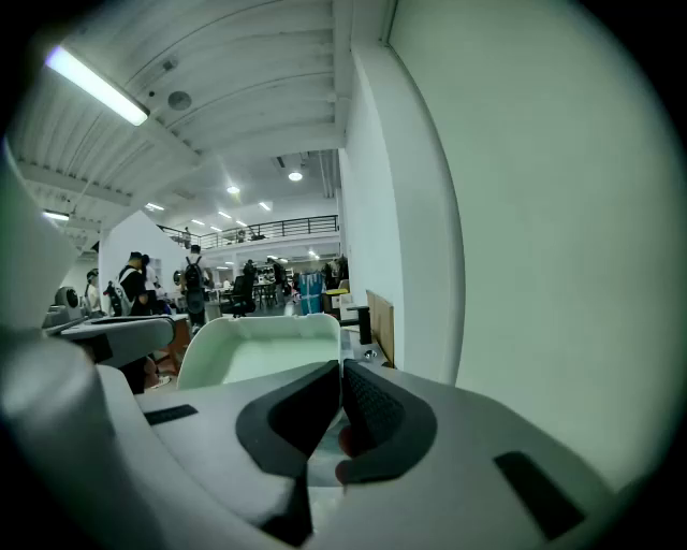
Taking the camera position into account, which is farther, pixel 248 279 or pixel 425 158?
pixel 248 279

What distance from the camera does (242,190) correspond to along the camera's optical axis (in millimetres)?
5339

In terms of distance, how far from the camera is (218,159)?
1483 millimetres

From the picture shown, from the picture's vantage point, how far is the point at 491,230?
13.15 inches

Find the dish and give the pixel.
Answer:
(264, 349)

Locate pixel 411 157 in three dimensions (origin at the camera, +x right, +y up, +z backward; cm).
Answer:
(23.1, 40.9, -45.8)

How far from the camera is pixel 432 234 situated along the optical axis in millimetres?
463

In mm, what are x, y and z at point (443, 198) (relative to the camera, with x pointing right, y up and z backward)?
(333, 262, -461)

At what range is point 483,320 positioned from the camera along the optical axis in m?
0.375

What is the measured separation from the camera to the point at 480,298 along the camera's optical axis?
1.279 feet

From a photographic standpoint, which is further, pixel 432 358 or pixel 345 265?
pixel 345 265

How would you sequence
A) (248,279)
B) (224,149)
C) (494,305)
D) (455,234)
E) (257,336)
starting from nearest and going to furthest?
(257,336) → (494,305) → (455,234) → (224,149) → (248,279)

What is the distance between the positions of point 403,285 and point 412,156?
1.459 ft

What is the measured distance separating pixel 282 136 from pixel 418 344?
2.370 meters

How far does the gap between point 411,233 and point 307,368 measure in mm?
474

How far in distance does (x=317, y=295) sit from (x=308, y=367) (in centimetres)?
308.7

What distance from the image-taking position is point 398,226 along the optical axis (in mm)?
461

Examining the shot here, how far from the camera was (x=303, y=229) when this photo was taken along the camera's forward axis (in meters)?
6.802
